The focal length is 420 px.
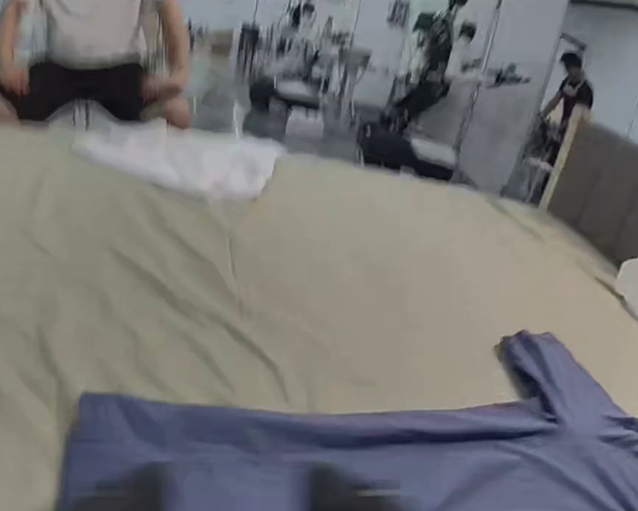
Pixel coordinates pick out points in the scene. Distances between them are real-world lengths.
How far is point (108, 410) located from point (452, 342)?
0.397 metres

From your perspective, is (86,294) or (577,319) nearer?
(86,294)

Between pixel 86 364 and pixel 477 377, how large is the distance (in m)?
0.413

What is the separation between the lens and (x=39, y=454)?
221mm

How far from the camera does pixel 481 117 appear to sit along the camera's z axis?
132.95 inches

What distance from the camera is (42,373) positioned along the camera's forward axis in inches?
11.08

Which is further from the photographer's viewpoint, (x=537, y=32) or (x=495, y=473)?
(x=537, y=32)

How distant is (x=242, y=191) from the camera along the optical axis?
28.59 inches

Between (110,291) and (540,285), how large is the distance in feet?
2.447

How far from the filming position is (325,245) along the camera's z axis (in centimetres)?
63.5

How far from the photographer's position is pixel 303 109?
12.963ft

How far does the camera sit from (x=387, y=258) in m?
0.651

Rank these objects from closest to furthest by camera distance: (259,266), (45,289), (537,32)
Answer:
(45,289) → (259,266) → (537,32)

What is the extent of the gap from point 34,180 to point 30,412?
510 mm

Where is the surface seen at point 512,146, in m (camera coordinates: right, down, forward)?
(1.477, -0.821, 2.916)

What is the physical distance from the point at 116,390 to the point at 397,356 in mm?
290

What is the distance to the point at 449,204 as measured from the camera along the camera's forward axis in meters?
1.032

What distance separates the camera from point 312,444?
11.99 inches

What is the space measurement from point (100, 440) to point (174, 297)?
0.649 ft

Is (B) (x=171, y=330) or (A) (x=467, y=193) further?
(A) (x=467, y=193)

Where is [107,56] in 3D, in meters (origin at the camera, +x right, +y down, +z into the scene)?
(-0.695, -0.710, 1.209)

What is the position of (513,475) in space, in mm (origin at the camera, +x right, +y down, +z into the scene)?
(191, 197, 331)

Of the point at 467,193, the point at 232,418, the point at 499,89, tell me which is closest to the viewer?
the point at 232,418
